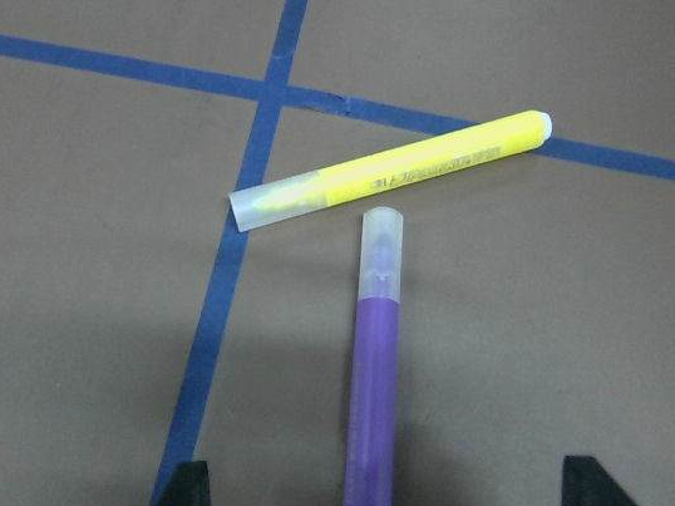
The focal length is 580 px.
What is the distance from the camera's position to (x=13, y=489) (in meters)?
0.19

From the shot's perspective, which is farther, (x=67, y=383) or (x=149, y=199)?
(x=149, y=199)

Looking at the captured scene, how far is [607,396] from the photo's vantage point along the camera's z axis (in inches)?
8.36

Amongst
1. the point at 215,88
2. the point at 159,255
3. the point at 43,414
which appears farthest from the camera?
the point at 215,88

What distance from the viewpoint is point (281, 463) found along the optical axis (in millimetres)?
197

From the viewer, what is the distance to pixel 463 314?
0.720 ft

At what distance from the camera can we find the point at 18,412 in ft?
0.65

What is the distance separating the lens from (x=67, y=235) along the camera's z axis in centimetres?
22.0

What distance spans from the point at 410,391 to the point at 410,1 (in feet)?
0.57

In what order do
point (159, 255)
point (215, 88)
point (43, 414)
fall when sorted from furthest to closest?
point (215, 88) > point (159, 255) > point (43, 414)

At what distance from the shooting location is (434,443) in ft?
0.67

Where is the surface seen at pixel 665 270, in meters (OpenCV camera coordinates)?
(0.130, 0.007, 0.231)

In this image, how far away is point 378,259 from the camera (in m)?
0.21

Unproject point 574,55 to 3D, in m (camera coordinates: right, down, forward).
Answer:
(0.106, -0.089, 0.263)

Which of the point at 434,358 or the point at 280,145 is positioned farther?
the point at 280,145

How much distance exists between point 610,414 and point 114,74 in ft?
0.78

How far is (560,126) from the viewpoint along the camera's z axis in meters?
0.25

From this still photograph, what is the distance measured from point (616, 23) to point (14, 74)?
0.27m

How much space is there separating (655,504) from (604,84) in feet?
0.57

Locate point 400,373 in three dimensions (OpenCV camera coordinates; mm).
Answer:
(23, 44, 210)

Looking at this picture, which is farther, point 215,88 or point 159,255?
point 215,88

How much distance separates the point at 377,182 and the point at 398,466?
0.10m

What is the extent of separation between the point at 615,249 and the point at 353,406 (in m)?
0.12
